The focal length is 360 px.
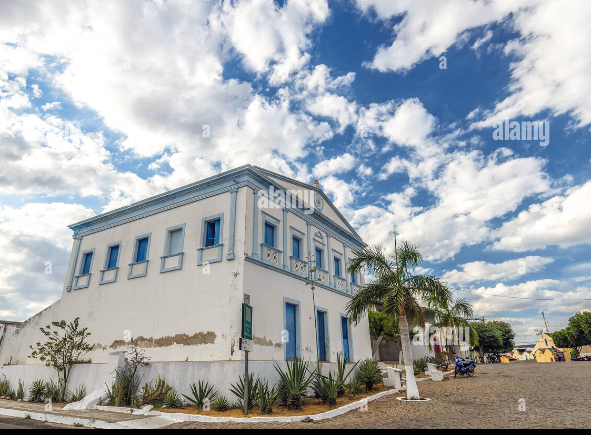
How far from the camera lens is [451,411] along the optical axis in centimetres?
854

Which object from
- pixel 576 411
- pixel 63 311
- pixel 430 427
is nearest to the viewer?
pixel 430 427

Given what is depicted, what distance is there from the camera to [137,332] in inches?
520

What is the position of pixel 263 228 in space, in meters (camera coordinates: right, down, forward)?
(-1.19, 0.40, 13.44)

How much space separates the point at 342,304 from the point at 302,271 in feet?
12.2

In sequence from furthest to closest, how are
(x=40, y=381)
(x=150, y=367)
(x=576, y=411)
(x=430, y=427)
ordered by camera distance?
(x=40, y=381), (x=150, y=367), (x=576, y=411), (x=430, y=427)

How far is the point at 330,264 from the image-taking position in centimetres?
1732

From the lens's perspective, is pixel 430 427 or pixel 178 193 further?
pixel 178 193

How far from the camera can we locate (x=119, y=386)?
10.7 meters

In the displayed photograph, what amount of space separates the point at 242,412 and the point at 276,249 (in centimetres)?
593

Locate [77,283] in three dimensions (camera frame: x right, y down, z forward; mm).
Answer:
(-10184, 3081, 16571)

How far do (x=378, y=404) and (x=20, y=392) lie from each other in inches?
544

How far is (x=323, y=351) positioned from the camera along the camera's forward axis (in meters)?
15.0

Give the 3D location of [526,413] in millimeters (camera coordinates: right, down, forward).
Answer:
(4922, 4197, 7790)

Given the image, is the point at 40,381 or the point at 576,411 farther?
the point at 40,381

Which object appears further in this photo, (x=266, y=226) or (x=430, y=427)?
(x=266, y=226)

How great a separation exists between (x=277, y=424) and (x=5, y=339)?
18.0m

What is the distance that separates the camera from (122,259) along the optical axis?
600 inches

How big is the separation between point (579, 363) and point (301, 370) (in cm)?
2593

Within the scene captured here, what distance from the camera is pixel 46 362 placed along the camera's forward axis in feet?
46.3

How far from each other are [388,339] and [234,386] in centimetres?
1637

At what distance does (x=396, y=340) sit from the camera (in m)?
23.5

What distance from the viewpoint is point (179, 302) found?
12483mm
